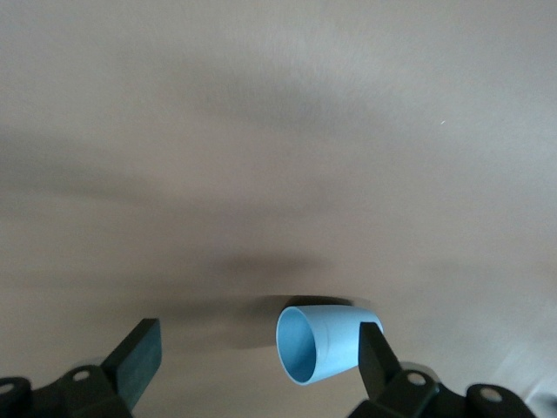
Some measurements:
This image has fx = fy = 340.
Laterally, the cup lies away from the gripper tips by 43 mm to the right.
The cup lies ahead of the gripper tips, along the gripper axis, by 143 mm.
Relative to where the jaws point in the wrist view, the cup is 73 mm down.
